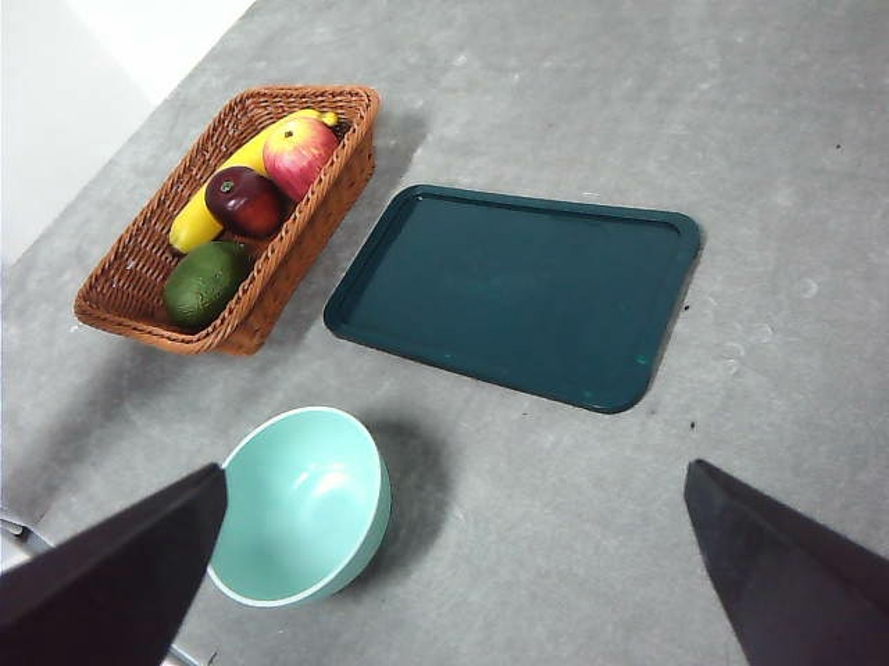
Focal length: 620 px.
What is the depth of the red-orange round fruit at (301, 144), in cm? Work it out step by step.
Physical size ≈ 6.9 cm
Edges: (274, 182), (320, 119)
Size in the image = √((320 − 274)² + (182 − 119)²) = 78 px
Depth = focal length × physical size ÷ size in the image = 620 × 6.9 ÷ 78 = 54.8 cm
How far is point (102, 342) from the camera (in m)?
0.604
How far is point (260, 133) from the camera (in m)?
0.612
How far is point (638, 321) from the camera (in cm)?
41.8
